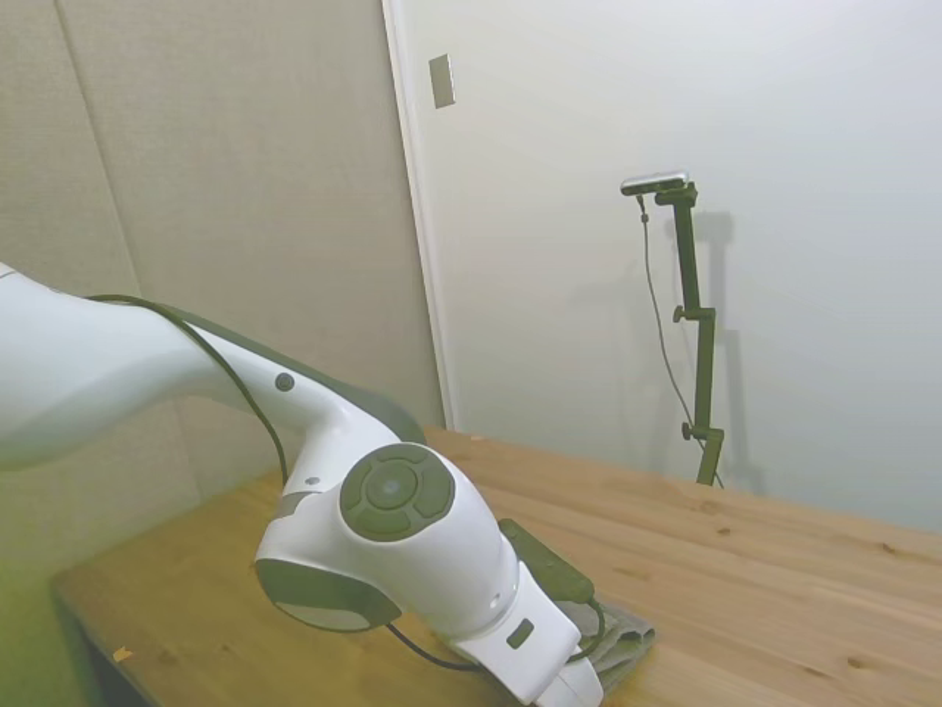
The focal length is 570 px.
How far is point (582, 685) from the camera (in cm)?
42.1
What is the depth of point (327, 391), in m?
0.455
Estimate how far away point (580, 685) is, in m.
0.420
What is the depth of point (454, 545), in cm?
35.0
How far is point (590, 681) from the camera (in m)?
0.426
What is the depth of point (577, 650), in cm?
42.2
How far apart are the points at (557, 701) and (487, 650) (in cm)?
6.2
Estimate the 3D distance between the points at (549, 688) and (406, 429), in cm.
21.6
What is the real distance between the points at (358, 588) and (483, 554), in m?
0.083
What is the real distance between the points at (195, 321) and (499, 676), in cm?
32.7
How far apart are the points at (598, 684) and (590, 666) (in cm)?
2.3
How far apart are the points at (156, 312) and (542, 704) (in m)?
0.381
